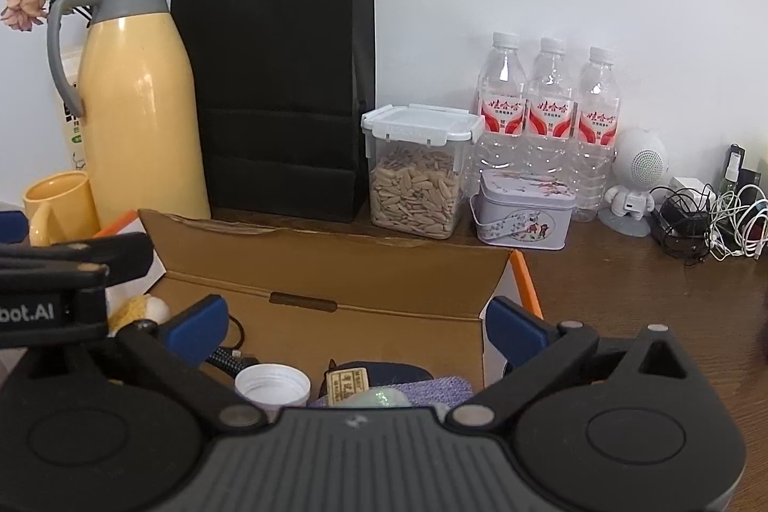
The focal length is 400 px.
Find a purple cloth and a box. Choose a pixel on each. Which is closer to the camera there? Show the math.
Purple cloth: pixel (448, 389), depth ≈ 19.9 cm
Box: pixel (418, 148), depth ≈ 39.4 cm
Comparison: 19.9 < 39.4
Closer to the camera: purple cloth
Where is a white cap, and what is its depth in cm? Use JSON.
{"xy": [501, 39], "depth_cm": 42.5}
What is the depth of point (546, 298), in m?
0.332
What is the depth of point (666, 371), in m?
0.064
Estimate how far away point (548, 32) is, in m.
0.435
